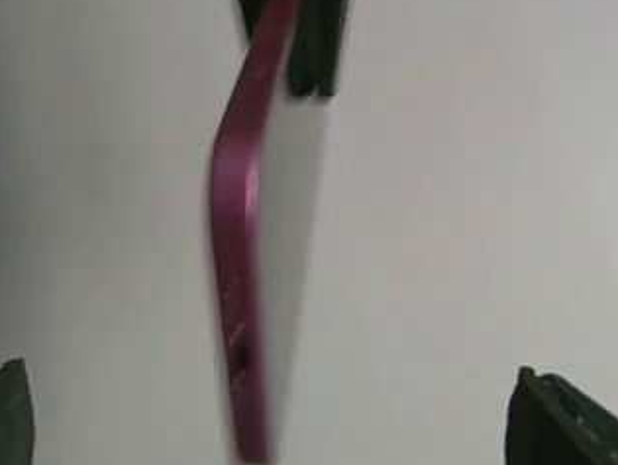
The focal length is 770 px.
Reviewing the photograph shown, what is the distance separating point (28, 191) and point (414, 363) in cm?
29.7

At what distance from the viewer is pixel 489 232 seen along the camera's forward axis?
500 millimetres

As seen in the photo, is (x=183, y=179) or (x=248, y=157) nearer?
(x=248, y=157)

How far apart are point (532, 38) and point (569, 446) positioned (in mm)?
480

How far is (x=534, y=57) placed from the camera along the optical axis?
0.51m

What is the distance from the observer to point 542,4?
20.42 inches

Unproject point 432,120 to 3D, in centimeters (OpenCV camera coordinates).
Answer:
(8.3, -7.6, 51.7)

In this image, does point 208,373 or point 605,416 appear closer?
point 605,416

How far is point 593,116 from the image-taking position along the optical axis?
50.2cm

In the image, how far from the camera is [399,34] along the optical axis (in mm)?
530

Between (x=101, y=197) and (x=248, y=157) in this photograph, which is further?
(x=101, y=197)

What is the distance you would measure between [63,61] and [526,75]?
1.105ft

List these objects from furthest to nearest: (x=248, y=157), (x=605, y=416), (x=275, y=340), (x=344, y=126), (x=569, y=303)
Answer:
1. (x=344, y=126)
2. (x=569, y=303)
3. (x=275, y=340)
4. (x=248, y=157)
5. (x=605, y=416)

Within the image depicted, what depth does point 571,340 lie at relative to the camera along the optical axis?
48.4 cm

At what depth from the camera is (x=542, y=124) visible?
0.51 m

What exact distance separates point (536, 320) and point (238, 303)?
15.82 inches

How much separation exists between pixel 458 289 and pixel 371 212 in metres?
0.07

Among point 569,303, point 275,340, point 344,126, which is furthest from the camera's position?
point 344,126

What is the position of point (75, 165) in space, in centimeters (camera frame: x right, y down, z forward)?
(-17.0, -4.9, 54.7)

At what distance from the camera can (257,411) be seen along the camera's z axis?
0.13 m

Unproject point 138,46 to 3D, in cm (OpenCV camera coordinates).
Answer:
(-12.8, -13.9, 55.6)

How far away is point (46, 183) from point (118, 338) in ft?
0.41

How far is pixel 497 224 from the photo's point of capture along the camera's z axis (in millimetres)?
501
